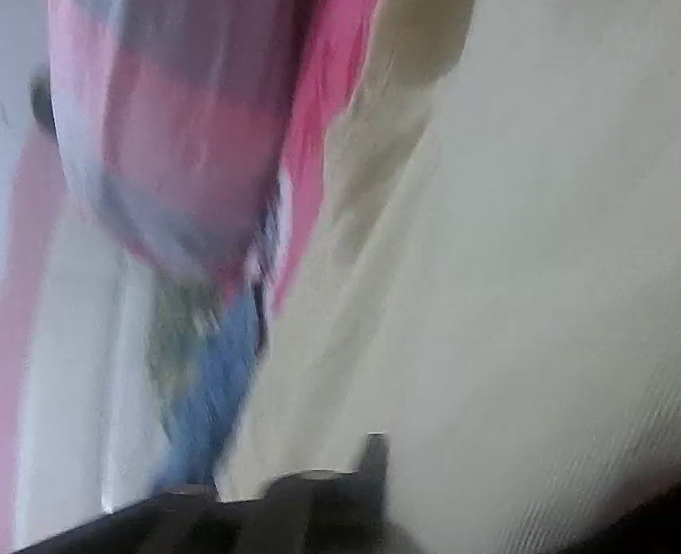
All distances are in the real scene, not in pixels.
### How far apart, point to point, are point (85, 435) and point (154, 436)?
143 millimetres

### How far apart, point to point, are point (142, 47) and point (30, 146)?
1081 millimetres

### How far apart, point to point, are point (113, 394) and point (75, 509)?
241 millimetres

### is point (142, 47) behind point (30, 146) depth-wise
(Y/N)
N

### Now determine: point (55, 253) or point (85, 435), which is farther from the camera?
Point (55, 253)

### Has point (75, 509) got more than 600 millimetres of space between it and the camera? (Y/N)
Y

